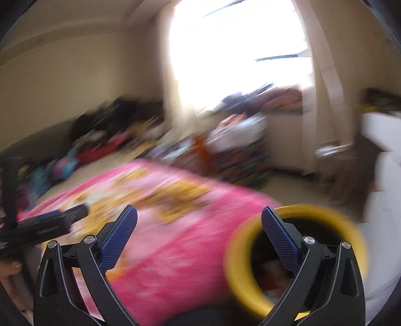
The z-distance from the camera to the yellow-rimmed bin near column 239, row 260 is twenty-one centimetres.
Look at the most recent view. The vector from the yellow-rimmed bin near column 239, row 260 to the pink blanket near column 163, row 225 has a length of twenty-two centimetres.
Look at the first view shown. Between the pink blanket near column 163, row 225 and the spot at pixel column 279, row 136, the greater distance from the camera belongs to the spot at pixel column 279, row 136.
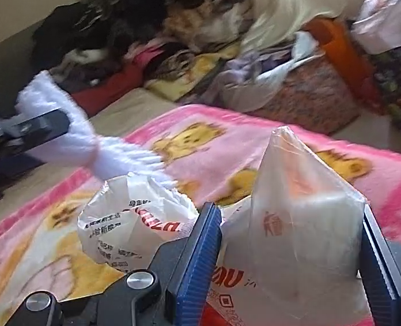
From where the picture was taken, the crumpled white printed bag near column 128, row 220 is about eighteen centimetres away.
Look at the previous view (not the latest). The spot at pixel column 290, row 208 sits thirty-one centimetres from the camera.
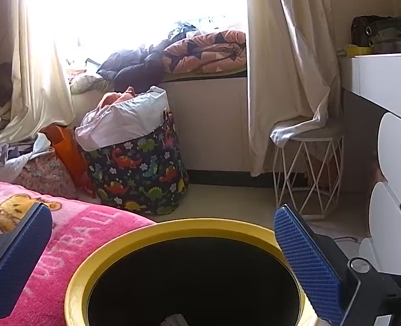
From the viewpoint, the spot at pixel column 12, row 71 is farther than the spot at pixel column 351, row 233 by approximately fifty-seven centimetres.
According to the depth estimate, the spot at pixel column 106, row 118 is one hundred twenty-two centimetres from the camera.
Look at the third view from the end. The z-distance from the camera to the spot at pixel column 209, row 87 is two hundred twenty centimetres.
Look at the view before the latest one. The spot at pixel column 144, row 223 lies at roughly eighteen centimetres from the camera.
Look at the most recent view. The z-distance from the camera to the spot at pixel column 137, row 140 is one hundred twenty-five centimetres.
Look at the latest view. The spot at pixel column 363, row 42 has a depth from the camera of one hundred seven centimetres.
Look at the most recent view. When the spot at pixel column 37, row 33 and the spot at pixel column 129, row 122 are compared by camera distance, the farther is the spot at pixel column 37, row 33.
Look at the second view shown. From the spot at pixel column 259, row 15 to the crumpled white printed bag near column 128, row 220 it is one hundred seventy-nine centimetres.
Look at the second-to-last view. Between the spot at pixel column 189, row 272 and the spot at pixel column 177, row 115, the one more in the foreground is the spot at pixel column 189, row 272.
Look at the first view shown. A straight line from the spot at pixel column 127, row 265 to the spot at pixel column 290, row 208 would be thirty-eight centimetres long.
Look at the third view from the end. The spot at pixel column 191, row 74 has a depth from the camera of one hundred seventy-seven centimetres.
